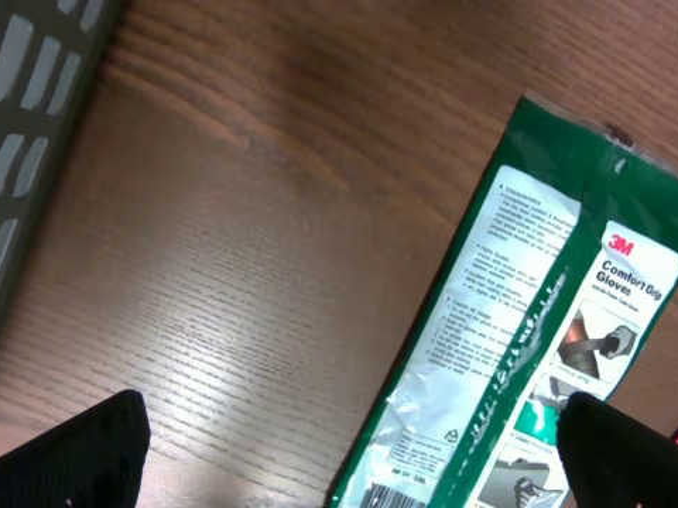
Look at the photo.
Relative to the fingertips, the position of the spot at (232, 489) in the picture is lower.
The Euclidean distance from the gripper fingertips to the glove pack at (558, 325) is 20.0 centimetres.
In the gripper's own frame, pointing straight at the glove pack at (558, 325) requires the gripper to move down.
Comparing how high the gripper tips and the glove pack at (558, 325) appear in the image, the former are lower.
